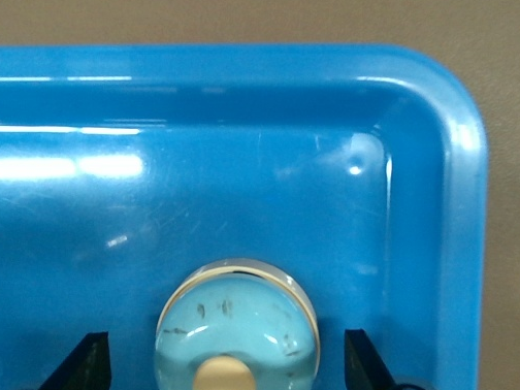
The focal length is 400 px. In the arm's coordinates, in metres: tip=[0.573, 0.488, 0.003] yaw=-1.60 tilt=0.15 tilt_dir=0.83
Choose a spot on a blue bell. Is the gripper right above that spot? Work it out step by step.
Blue bell: pixel (235, 348)
Where the gripper would land: (226, 337)
Error right in the image ≈ 0.010 m
Error up in the image ≈ 0.010 m, after correcting for the viewing angle (in raw pixels, the point is below the landing spot)
Image right, in the arm's axes = (cos(yaw), sin(yaw)) = (cos(-1.60), sin(-1.60)) = (-0.029, -1.000)
Image up, in the arm's axes = (-sin(yaw), cos(yaw)) = (1.000, -0.029)
Move = error right × image right + error up × image up = 0.010 × (-0.029, -1.000) + 0.010 × (1.000, -0.029) = (0.010, -0.010) m
New position = tip + move = (0.573, 0.488) + (0.010, -0.010) = (0.583, 0.478) m
Distance to move = √(0.010² + (-0.010)²) = 0.014 m
Lined up (within 0.02 m)? 0.014 < 0.02, so yes
